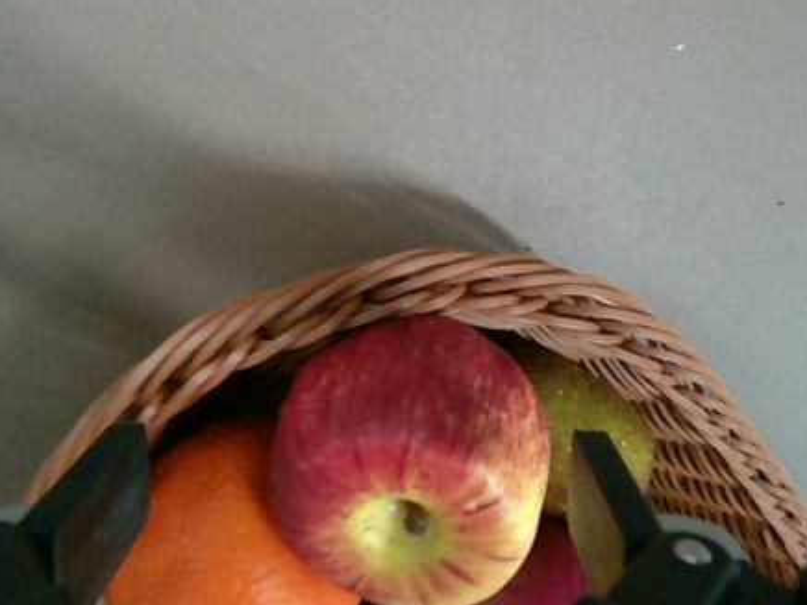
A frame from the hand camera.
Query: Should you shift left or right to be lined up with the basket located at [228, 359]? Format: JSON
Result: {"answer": "left"}
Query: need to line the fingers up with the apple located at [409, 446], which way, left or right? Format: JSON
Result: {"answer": "right"}
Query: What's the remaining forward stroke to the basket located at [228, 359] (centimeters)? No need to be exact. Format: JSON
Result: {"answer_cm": 2}
